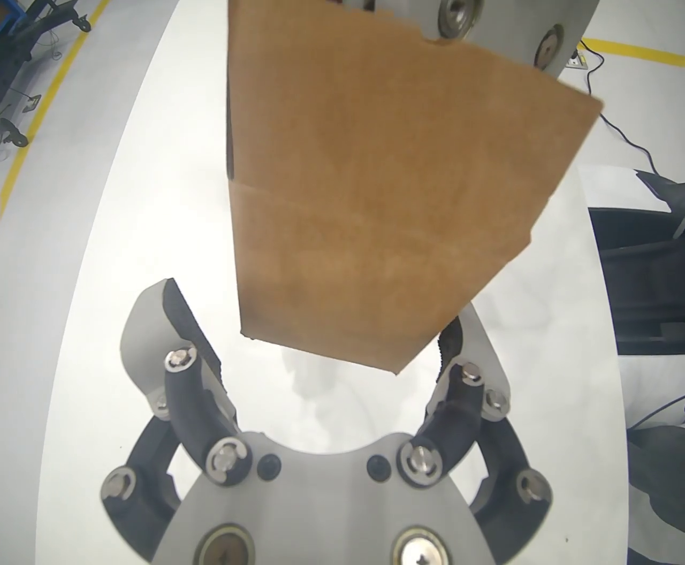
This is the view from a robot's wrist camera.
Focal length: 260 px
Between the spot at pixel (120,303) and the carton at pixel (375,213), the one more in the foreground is the carton at pixel (375,213).
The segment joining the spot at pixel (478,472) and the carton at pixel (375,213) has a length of 27.1 centimeters.
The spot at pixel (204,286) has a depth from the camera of 27.5 centimeters.
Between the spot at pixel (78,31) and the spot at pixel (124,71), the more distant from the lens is the spot at pixel (78,31).
